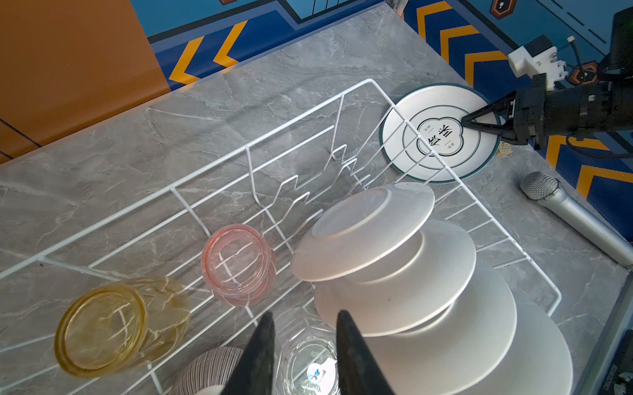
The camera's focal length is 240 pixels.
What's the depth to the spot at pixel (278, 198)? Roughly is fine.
About 37 cm
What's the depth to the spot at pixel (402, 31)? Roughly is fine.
About 56 cm
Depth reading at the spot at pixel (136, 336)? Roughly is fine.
About 19 cm
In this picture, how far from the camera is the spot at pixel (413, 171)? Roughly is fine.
About 43 cm
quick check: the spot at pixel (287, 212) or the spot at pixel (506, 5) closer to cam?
The spot at pixel (287, 212)
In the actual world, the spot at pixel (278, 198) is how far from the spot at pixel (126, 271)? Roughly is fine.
About 21 cm
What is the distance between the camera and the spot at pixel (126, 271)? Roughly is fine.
About 30 cm
